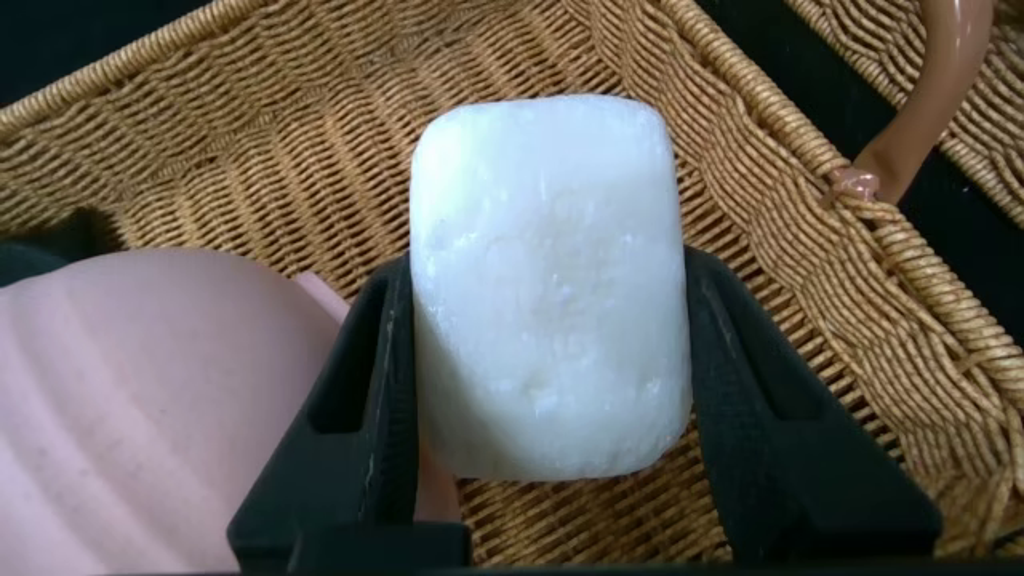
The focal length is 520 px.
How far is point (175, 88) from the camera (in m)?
0.234
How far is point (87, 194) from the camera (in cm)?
25.5
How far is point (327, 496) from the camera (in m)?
0.072
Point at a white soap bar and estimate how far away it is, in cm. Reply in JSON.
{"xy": [549, 288], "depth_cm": 11.1}
